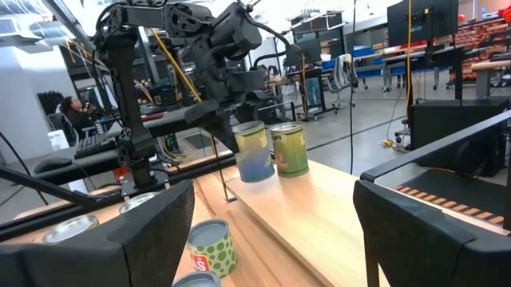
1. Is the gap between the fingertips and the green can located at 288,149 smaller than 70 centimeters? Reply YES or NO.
YES
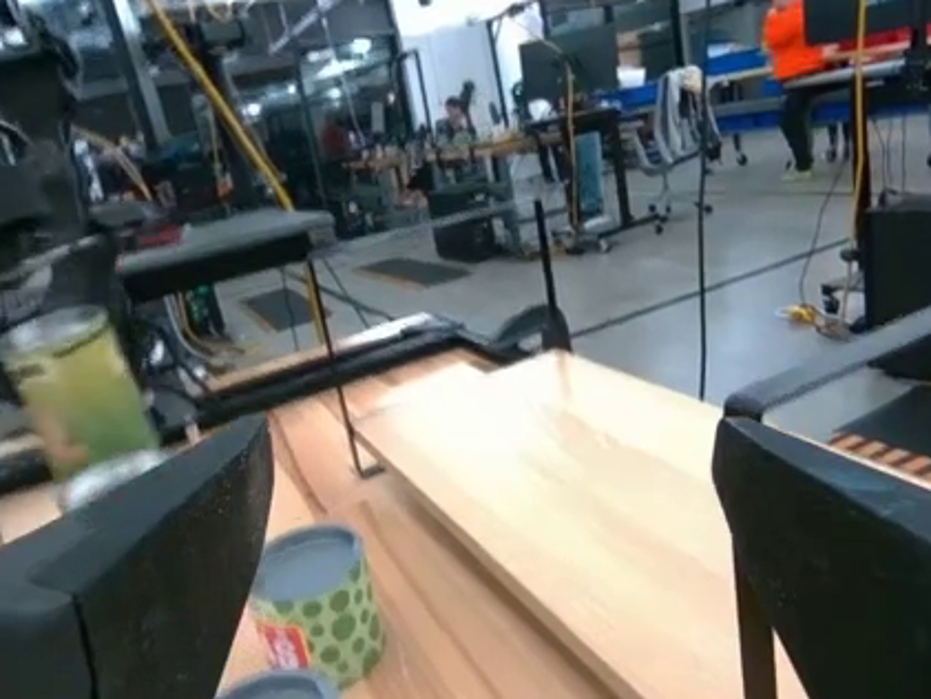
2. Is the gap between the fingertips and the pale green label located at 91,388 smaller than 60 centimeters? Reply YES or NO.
YES
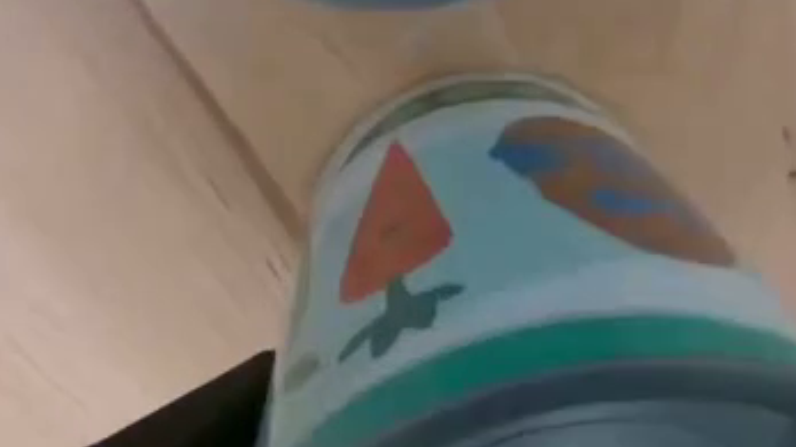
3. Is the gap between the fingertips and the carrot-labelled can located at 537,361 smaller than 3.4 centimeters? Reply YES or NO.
NO
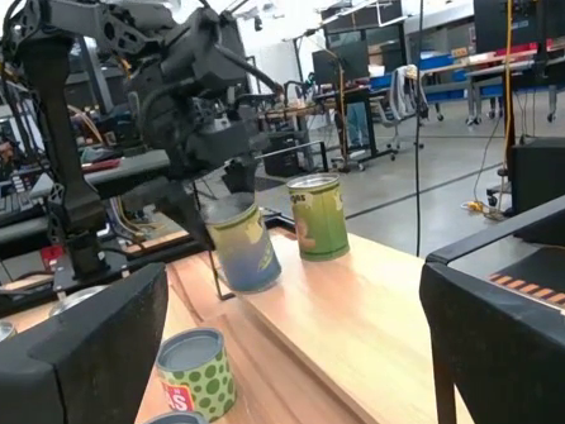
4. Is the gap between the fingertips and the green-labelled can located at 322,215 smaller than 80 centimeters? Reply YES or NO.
YES
